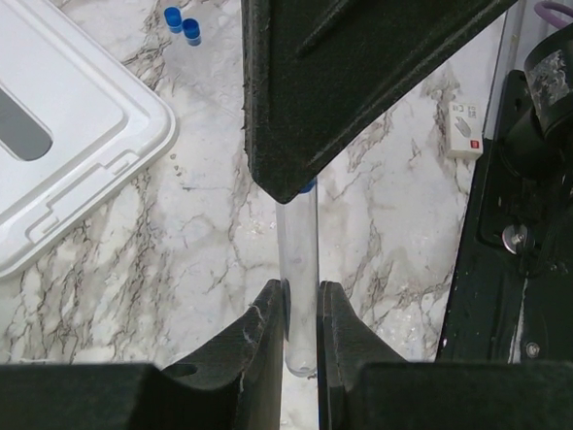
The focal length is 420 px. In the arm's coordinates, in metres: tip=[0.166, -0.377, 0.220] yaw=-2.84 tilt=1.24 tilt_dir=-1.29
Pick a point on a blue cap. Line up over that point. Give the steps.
Blue cap: pixel (189, 24)
Where the gripper would land: (305, 291)
Error right in the picture ≈ -0.091 m
Error up in the picture ≈ 0.236 m
Picture right, in the arm's axes = (cos(yaw), sin(yaw)) = (cos(-2.84), sin(-2.84)) = (-0.955, -0.297)
Picture up, in the arm's axes = (-sin(yaw), cos(yaw)) = (0.297, -0.955)
Move = error right * picture right + error up * picture up = -0.091 * (-0.955, -0.297) + 0.236 * (0.297, -0.955) = (0.157, -0.198) m
New position = tip + move = (0.166, -0.377) + (0.157, -0.198) = (0.323, -0.575) m
Distance to move = sqrt(0.157^2 + (-0.198)^2) = 0.253 m
Lined up to begin with (within 0.02 m)? 0.253 >= 0.02, so no
